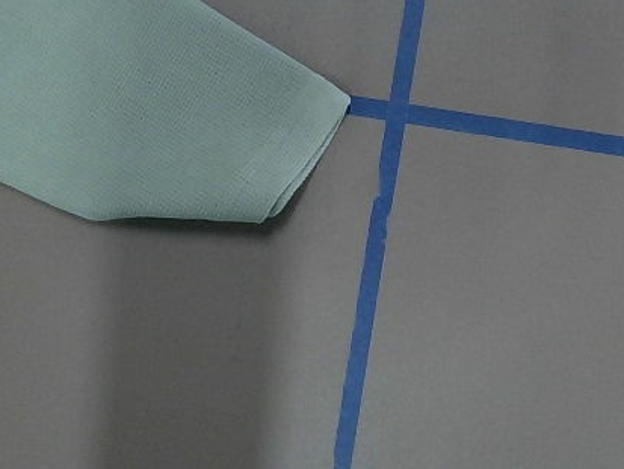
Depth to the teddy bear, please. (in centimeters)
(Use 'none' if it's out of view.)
none
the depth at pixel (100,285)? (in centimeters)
Roughly 37.5 centimetres
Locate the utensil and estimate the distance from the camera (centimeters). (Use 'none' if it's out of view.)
none
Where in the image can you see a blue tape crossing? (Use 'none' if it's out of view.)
(396,112)
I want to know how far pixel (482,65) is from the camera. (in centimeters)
Roughly 35.1 centimetres
